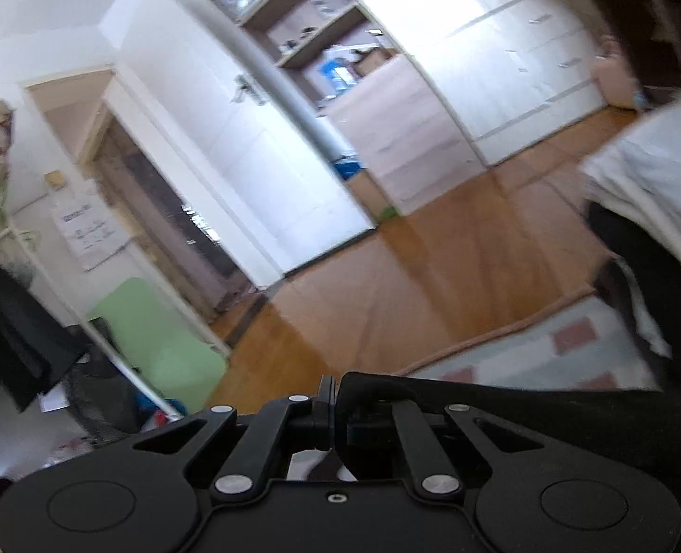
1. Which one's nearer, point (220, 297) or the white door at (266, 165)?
white door at (266, 165)
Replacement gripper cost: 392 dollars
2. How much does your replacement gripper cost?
The replacement gripper costs 392 dollars.
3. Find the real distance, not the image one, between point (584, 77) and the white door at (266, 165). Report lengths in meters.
1.55
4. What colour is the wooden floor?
Orange-brown
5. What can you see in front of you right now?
A tilted view of a room with a shiny wooden floor, a patterned rug, an open white door, shelves and white drawers, with black gripper parts in the foreground.
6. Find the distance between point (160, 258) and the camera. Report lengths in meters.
2.60
